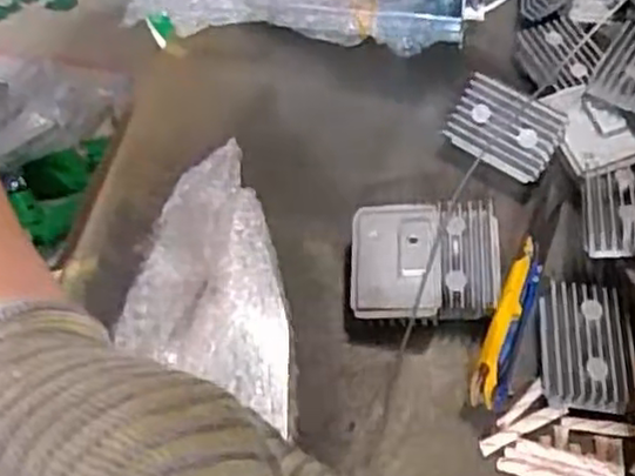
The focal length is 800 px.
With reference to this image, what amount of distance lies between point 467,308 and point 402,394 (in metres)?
0.040

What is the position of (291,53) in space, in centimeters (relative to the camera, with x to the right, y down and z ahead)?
(-1.2, -8.8, 37.7)

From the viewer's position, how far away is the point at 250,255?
296 mm

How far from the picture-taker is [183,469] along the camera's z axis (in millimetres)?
165

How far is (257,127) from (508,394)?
0.499 ft

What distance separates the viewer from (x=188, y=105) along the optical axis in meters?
0.366

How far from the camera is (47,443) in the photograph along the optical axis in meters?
0.170

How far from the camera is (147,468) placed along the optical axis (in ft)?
0.534

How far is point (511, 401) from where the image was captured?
0.946ft

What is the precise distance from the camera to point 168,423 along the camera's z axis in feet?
0.566

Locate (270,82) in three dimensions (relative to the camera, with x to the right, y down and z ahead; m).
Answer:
(-0.021, -0.071, 0.362)

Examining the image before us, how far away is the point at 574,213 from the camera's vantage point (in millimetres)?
337

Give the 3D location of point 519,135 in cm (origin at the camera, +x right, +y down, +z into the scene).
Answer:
(8.5, -4.3, 32.6)

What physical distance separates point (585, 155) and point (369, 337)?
12.0 cm

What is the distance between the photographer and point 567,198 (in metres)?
0.337

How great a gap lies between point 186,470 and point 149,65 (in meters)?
0.256
